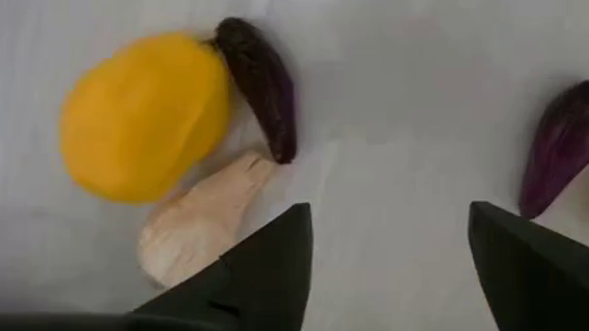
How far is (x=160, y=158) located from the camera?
148 mm

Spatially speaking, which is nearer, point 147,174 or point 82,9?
point 147,174

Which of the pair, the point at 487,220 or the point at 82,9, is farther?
the point at 82,9

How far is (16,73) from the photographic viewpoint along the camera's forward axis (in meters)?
0.19

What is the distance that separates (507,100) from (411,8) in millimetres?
54

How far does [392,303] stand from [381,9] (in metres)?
0.13

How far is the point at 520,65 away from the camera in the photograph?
0.16m

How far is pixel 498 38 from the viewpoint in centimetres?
15.7

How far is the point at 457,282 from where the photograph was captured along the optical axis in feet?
0.63

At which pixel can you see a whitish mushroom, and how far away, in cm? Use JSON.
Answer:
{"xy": [201, 220], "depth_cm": 16.4}

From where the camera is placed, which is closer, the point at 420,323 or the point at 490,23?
the point at 490,23

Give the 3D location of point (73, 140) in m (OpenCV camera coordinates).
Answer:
(-0.070, -0.008, 0.146)

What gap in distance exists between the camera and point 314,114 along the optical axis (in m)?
0.18

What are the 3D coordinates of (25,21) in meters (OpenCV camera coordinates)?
(-0.107, -0.058, 0.183)

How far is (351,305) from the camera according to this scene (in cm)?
20.5

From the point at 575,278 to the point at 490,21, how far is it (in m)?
0.12

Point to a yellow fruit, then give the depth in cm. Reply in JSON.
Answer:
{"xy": [140, 114], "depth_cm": 14.2}

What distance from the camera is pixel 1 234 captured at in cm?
21.7

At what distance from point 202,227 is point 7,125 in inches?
4.09
